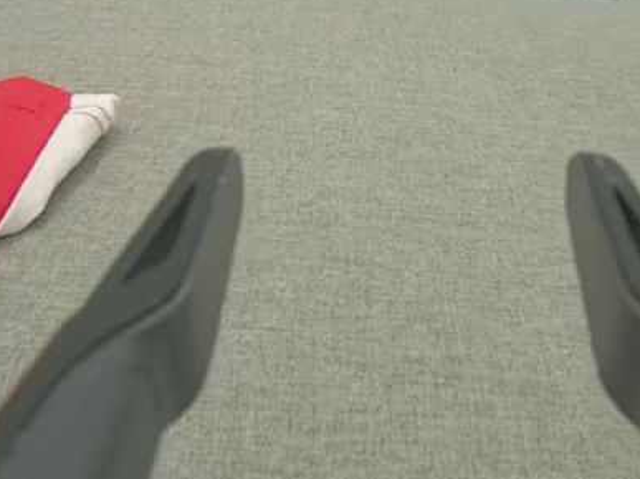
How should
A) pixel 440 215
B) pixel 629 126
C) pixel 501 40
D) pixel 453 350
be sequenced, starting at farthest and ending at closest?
pixel 501 40 → pixel 629 126 → pixel 440 215 → pixel 453 350

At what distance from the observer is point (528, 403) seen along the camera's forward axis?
0.744 feet

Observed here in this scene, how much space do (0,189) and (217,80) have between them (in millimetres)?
111

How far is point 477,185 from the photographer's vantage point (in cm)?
29.2

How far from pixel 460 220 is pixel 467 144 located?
0.150 ft

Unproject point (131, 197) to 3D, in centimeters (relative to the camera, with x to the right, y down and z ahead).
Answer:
(-6.4, -1.5, 28.0)

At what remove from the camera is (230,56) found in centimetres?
35.4

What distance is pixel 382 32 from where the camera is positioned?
38.4 centimetres

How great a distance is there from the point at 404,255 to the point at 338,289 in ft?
0.09

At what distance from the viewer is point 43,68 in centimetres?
33.8

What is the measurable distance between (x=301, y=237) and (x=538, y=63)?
0.17 m

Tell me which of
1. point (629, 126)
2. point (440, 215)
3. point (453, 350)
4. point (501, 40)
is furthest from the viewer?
point (501, 40)

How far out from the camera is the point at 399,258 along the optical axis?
26.4cm

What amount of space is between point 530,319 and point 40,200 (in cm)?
15.9

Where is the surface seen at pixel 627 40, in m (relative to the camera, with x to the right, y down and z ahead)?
(0.161, -0.104, 0.402)

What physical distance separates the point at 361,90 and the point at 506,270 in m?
0.11

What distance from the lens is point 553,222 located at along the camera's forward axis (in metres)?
0.28

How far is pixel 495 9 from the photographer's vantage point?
0.43 metres

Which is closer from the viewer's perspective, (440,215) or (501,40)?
(440,215)

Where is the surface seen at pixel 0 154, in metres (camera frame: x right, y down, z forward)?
(-0.102, -0.028, 0.263)

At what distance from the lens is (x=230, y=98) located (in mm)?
328

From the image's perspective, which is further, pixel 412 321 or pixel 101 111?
pixel 101 111
